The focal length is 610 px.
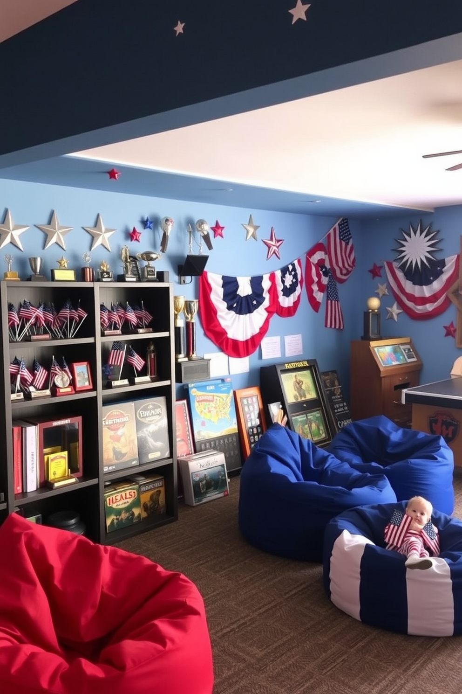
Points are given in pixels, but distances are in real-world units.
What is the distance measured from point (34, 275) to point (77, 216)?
695mm

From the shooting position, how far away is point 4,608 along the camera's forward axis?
234cm

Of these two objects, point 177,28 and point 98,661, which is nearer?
point 177,28

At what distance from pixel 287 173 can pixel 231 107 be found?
7.55 ft

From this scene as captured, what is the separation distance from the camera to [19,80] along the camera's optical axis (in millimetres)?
2379

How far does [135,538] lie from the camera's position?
158 inches

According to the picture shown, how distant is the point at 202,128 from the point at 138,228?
1.74 metres

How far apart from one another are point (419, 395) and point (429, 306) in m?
1.66

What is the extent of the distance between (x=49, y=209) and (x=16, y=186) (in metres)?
0.26

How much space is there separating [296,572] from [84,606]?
1.46 metres

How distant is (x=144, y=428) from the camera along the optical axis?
421cm

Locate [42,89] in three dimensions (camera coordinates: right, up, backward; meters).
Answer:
(-0.71, 0.97, -2.29)

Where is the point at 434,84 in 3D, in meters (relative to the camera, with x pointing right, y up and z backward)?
(0.83, 1.07, -2.48)

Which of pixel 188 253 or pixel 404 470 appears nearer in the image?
pixel 404 470

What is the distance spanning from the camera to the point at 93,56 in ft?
6.77

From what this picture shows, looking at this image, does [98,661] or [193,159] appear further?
[193,159]

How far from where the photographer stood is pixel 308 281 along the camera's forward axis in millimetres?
6121

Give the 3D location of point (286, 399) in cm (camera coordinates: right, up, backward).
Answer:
(51, -49, -560)

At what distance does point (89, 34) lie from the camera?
80.8 inches

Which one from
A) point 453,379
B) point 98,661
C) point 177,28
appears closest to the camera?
point 177,28

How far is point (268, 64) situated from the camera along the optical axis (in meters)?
1.61

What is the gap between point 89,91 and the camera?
2113 mm

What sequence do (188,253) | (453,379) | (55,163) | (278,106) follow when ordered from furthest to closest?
(453,379) → (188,253) → (55,163) → (278,106)
